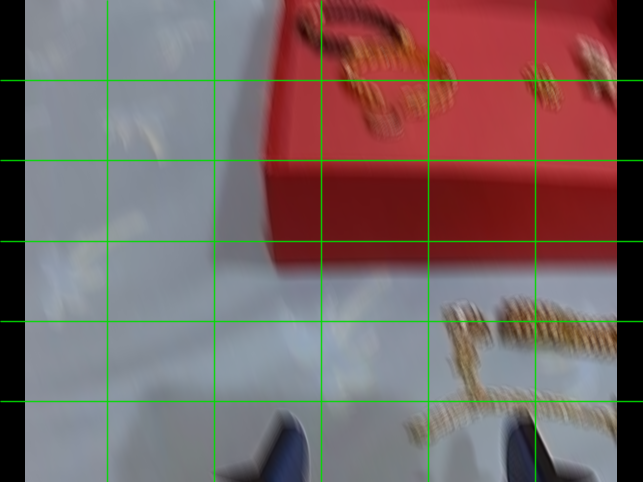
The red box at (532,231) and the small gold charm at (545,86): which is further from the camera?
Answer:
small gold charm
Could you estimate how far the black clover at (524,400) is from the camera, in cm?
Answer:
15.8
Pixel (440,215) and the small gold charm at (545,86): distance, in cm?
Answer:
15.8
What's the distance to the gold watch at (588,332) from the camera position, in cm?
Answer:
17.2
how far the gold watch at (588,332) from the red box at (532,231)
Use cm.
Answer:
4.2
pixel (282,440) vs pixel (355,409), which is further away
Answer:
pixel (355,409)
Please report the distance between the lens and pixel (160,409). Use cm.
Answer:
15.7
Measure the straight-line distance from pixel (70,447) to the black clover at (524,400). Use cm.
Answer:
14.9
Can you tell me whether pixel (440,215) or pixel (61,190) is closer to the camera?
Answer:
pixel (440,215)
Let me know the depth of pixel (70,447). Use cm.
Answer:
14.8
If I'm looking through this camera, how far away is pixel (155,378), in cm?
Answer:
16.4
